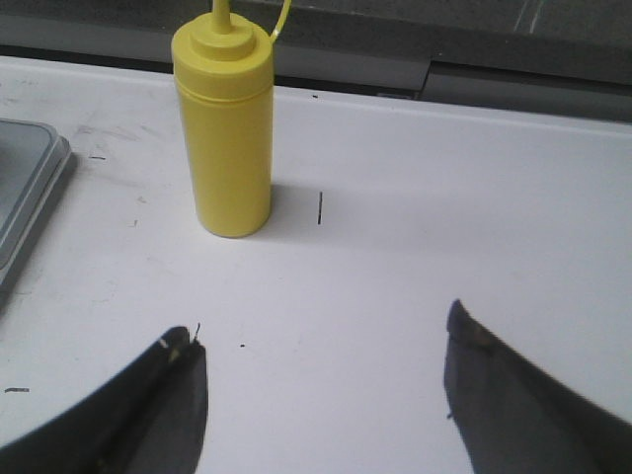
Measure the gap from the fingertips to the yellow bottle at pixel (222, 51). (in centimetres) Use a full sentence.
The gap from the gripper tips to the yellow bottle is around 21.5 centimeters.
